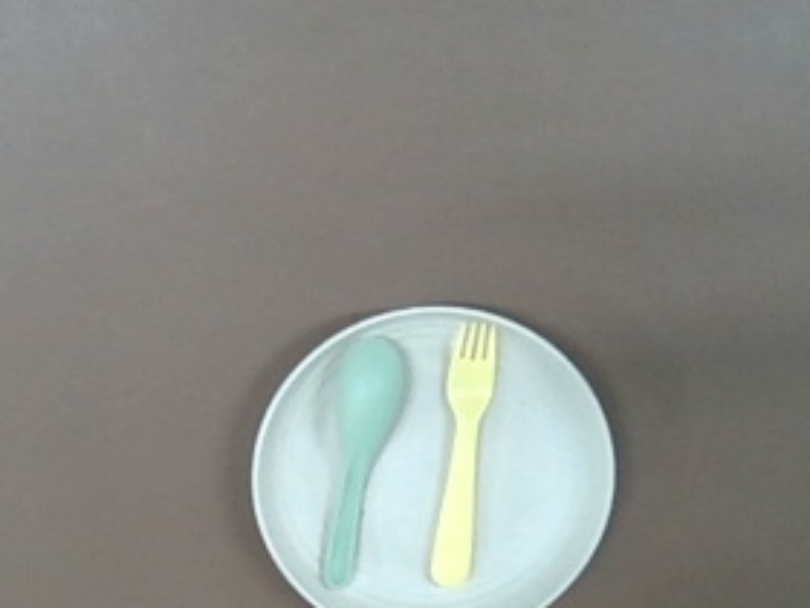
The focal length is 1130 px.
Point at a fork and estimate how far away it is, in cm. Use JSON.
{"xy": [475, 348], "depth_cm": 62.2}
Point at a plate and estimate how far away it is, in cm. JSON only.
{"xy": [548, 450], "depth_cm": 63.8}
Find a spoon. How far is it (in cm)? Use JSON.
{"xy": [374, 372], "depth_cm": 61.6}
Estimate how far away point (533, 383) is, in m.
0.630
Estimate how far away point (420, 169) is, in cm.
60.9
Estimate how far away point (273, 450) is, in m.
0.642
